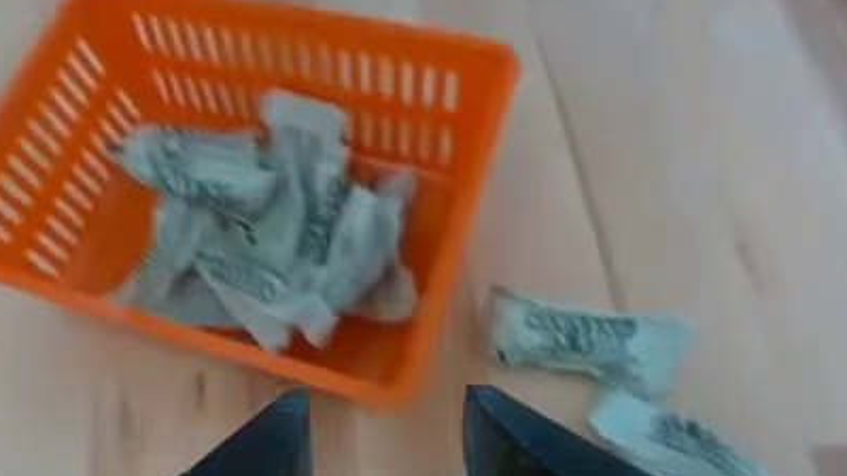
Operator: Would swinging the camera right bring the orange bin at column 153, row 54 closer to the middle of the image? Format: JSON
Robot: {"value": "no"}
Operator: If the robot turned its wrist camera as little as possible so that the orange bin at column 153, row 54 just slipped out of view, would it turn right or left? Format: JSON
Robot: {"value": "right"}
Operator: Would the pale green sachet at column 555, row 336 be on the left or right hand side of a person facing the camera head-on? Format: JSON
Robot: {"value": "left"}
